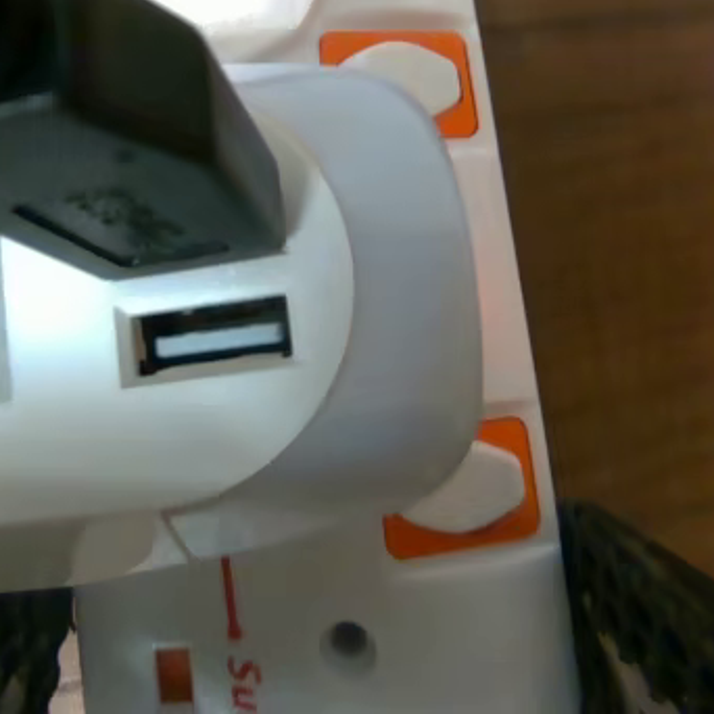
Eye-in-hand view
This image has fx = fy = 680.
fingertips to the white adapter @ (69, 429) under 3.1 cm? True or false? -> False
